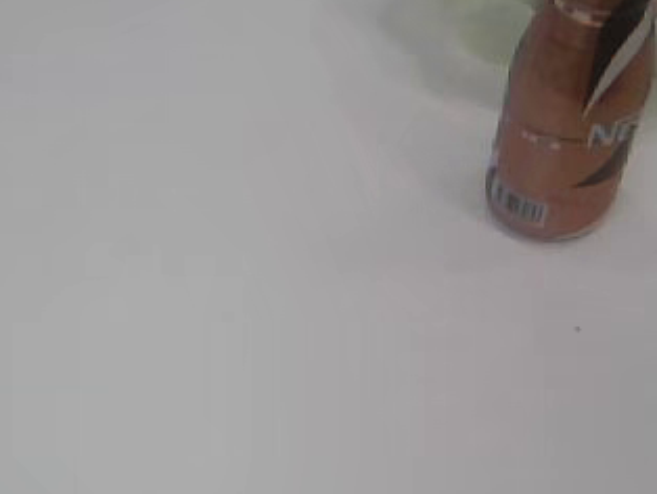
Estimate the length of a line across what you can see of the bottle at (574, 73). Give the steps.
True size ≈ 5.5 cm
Edge pixels: (515, 60), (649, 90)
Apparent size = √((649 − 515)² + (90 − 60)²) = 137 px
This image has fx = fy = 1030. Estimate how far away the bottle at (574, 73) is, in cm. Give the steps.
Depth = focal length × true size ÷ apparent size = 1030 × 5.5 ÷ 137 = 41.4 cm
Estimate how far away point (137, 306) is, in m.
0.47
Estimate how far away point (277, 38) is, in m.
0.59
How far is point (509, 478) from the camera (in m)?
0.41
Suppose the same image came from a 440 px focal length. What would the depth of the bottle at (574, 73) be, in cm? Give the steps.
Depth = focal length × true size ÷ apparent size = 440 × 5.5 ÷ 137 = 17.7 cm
